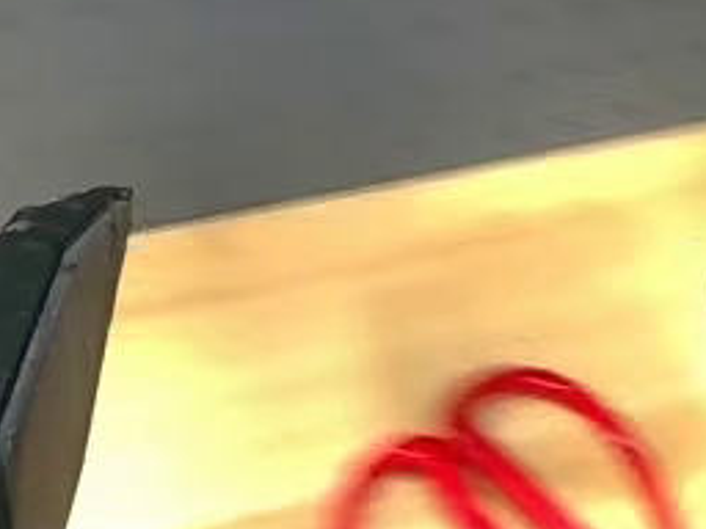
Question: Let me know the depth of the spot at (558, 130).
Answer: 358 mm

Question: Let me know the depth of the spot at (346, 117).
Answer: 323 mm

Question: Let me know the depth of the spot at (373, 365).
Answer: 321 mm

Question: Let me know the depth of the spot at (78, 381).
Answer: 108 mm

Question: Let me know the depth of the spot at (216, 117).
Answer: 307 mm

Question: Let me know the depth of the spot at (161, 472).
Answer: 300 mm

